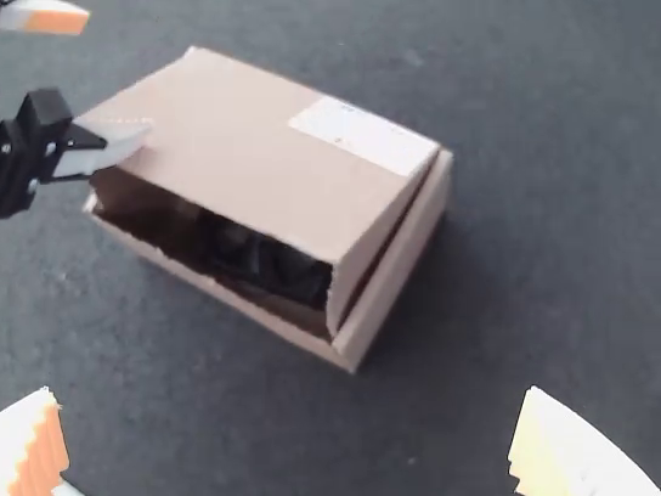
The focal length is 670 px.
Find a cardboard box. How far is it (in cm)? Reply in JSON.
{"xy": [249, 146], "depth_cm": 34.0}
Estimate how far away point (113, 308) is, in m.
0.458
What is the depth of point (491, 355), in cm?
40.6
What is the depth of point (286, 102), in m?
0.364
